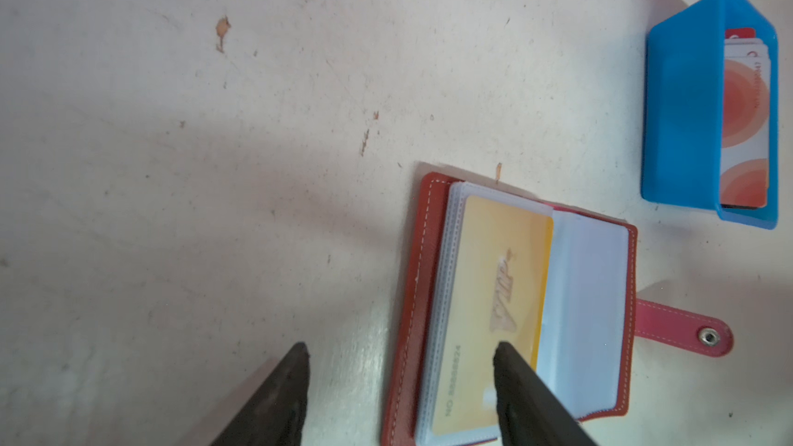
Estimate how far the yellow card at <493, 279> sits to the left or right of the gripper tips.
3.9 cm to the right
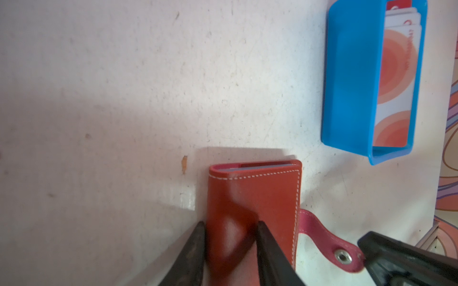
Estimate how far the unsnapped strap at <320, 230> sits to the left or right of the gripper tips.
7.1 cm to the right
